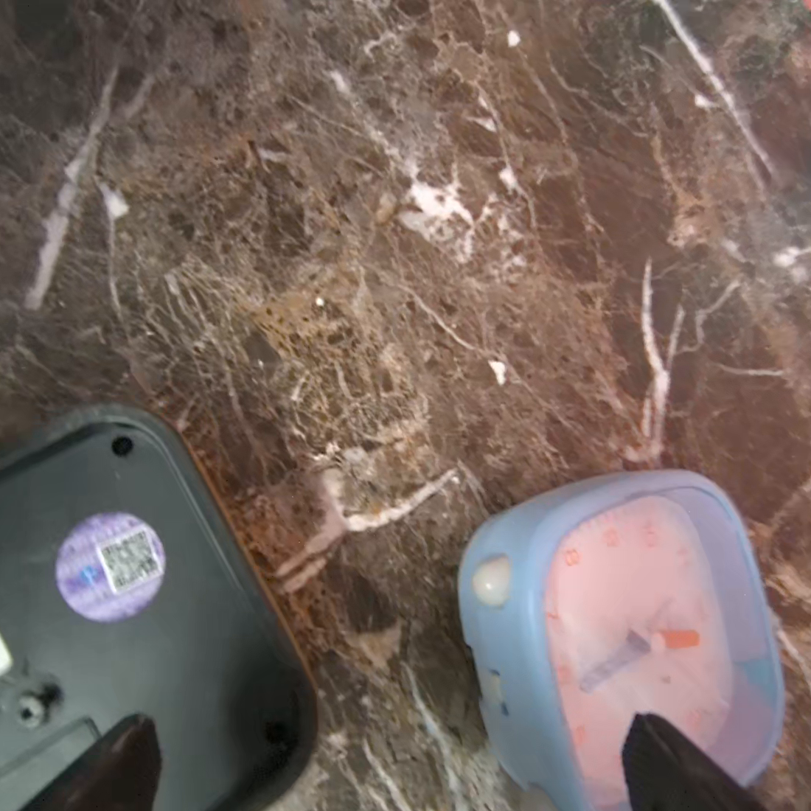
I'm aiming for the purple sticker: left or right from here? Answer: Left
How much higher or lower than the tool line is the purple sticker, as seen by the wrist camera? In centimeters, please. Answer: 1.4 centimeters up
